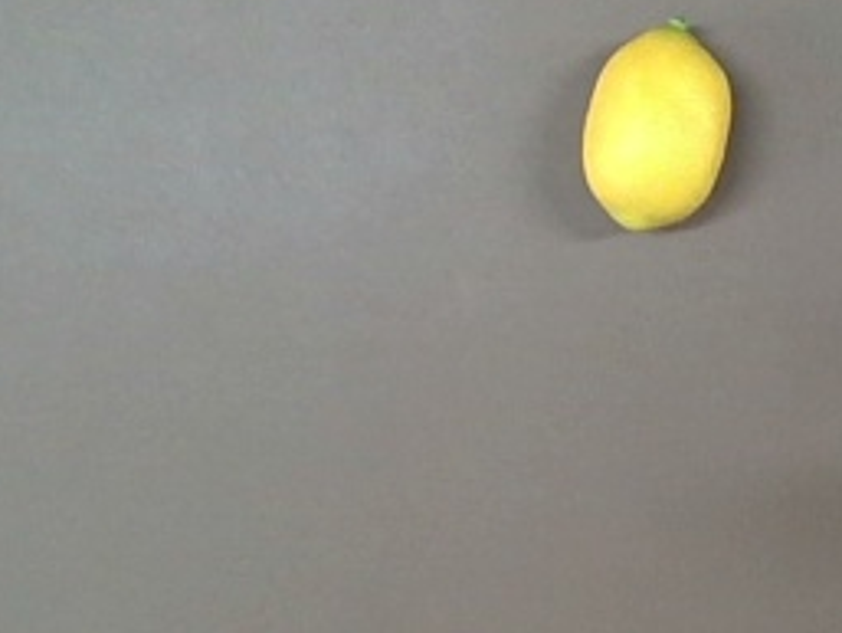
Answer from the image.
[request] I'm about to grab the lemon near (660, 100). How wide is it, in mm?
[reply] roughly 60 mm
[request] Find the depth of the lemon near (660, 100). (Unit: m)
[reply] roughly 0.522 m
